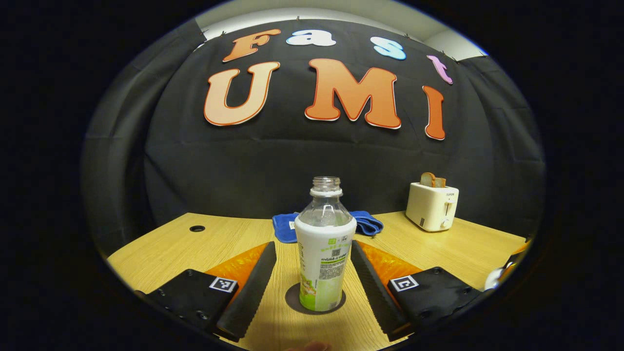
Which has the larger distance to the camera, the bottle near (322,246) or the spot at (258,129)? It's the spot at (258,129).
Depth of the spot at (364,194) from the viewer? Looks like 21.4 inches.
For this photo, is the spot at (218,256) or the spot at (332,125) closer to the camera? Going with the spot at (218,256).
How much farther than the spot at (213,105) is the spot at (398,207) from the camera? Roughly 5.8 inches.
